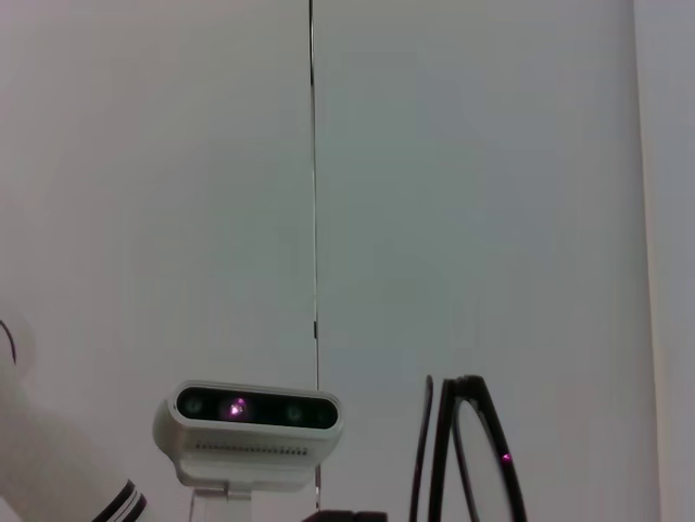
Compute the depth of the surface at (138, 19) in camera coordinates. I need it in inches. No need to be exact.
31 in
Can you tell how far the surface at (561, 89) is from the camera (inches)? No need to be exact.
33 in
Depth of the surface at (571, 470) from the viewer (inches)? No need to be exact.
32 in
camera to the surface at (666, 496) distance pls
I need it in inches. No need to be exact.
31 in
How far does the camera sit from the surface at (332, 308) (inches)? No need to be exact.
31 in
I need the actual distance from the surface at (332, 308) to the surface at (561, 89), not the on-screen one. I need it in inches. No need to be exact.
16 in
